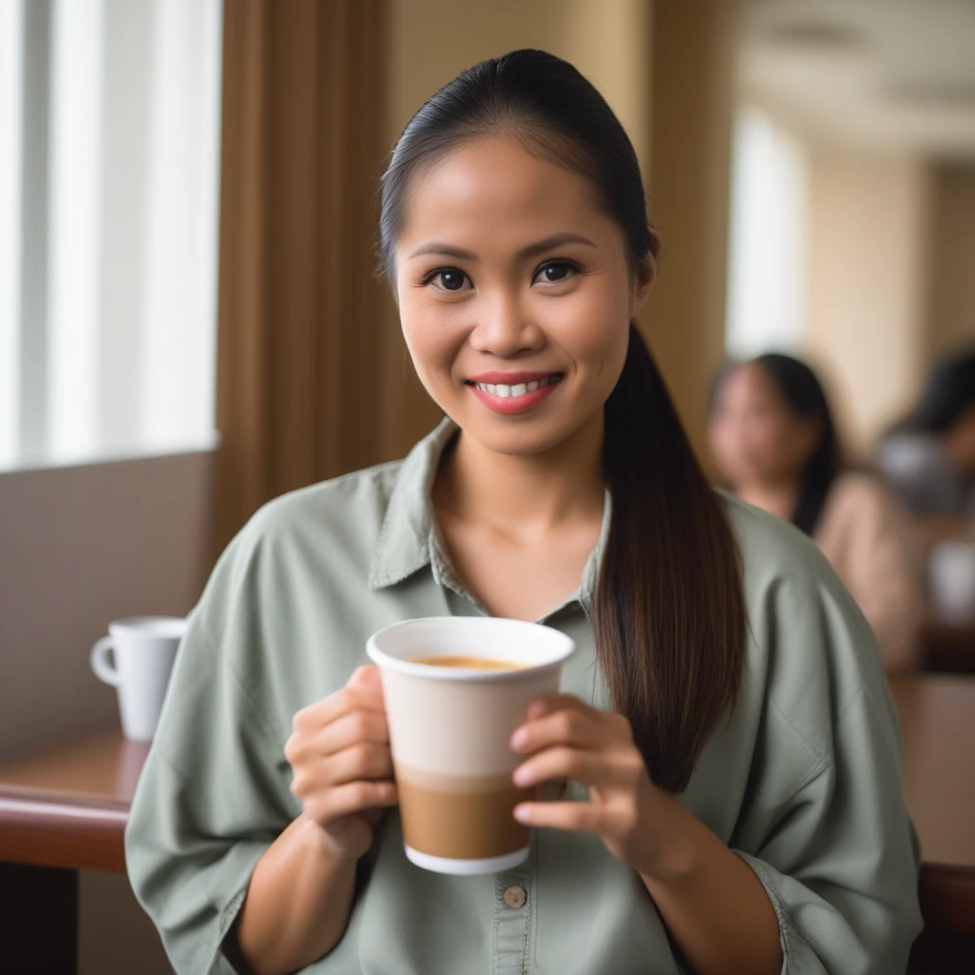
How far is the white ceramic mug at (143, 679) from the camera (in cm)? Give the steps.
Edges: (168, 617), (131, 740)
Physical size ≈ 17.0 cm
Size in pixels = √((168 − 131)² + (740 − 617)²) = 128 px
Focal length ≈ 1270 px
Distance = focal length × physical size ÷ size in pixels = 1270 × 17.0 ÷ 128 = 168.7 cm
